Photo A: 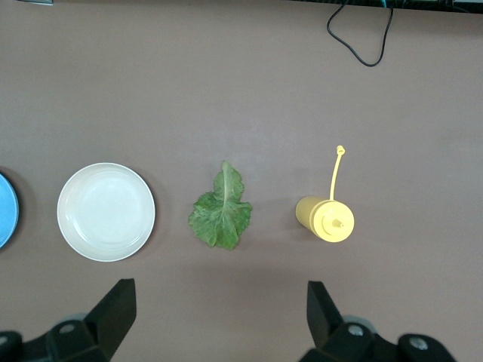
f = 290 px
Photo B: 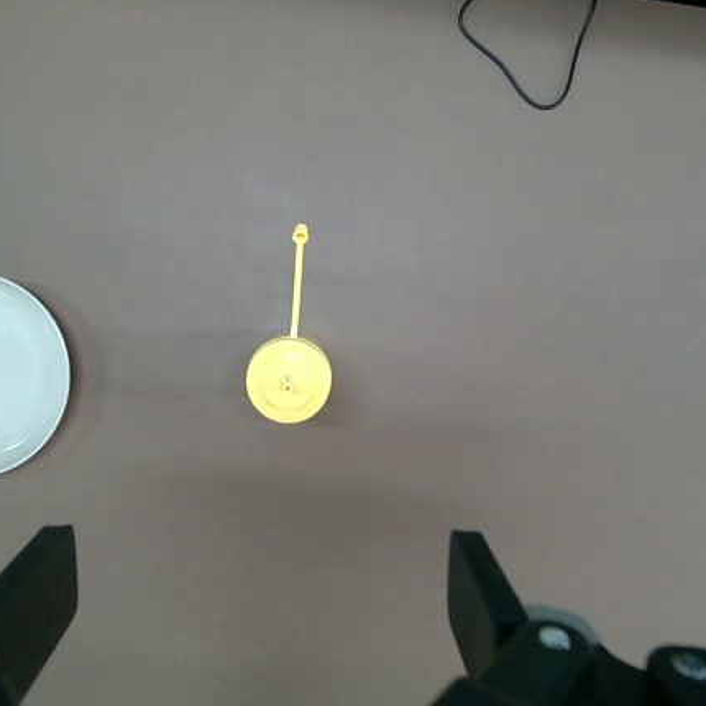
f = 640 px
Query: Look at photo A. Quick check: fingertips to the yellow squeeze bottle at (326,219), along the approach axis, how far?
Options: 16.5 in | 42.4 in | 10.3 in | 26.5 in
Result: 10.3 in
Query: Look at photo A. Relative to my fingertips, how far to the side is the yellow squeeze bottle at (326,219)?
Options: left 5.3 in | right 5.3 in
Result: right 5.3 in
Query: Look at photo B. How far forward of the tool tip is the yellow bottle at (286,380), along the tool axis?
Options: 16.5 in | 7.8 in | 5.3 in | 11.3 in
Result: 11.3 in
